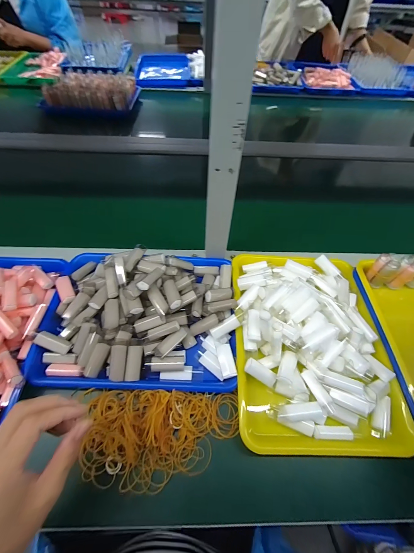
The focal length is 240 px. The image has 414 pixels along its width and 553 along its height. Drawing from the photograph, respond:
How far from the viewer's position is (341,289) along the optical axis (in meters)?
0.445

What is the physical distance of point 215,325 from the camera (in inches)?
16.16

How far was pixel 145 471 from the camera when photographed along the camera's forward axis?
0.322 metres

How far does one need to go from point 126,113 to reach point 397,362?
1043 mm

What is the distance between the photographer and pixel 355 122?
2224mm

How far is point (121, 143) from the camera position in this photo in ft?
6.945

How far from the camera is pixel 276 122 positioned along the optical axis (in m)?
1.292

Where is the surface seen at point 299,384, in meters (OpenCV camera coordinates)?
(0.135, 0.159, 0.357)

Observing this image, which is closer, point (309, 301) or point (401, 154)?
point (309, 301)

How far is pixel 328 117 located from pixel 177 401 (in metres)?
2.843

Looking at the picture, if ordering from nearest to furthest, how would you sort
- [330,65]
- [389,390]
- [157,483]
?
[157,483], [389,390], [330,65]

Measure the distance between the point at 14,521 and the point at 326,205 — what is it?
240.0cm

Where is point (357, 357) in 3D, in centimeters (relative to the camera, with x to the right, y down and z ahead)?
(22.8, 12.2, 37.0)

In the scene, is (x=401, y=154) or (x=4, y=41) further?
(x=401, y=154)

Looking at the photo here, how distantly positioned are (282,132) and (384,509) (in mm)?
1512

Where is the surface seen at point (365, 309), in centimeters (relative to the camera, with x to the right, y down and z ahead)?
(28.4, 5.9, 43.8)

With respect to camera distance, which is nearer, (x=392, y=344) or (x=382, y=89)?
(x=392, y=344)

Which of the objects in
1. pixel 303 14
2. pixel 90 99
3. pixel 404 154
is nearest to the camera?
pixel 90 99

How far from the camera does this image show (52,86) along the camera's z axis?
0.811m

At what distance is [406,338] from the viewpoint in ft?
1.864

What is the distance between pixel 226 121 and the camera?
0.950 feet

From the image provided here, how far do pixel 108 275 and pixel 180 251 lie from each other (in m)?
0.157

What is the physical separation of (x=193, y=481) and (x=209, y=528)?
0.187ft
